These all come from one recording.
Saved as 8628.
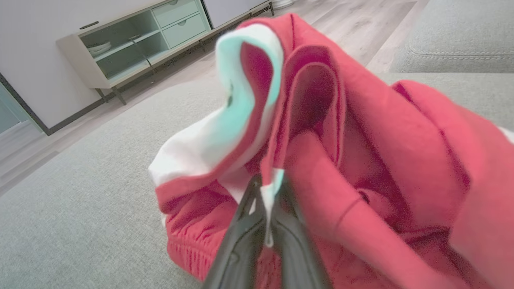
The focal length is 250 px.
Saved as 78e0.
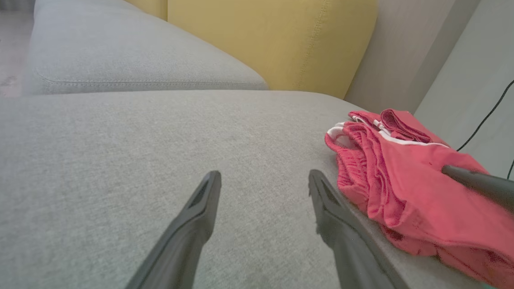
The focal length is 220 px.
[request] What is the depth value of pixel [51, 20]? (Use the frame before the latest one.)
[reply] Pixel [51, 20] sits about 65.7 inches away.
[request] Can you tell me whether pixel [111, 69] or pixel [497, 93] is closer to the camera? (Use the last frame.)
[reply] Pixel [111, 69] is closer.
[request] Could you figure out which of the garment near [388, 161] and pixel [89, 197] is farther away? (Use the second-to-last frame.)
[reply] Pixel [89, 197] is further away.
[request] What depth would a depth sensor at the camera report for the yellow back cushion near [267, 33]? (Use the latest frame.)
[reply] Estimated at 28.4 inches.
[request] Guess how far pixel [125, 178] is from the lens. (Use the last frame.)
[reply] Depth: 5.9 inches.
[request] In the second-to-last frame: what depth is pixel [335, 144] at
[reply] Somewhere near 3.6 inches.
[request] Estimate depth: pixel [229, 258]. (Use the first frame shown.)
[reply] The depth is 2.5 inches.
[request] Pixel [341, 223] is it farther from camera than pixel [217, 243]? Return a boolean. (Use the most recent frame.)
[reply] False
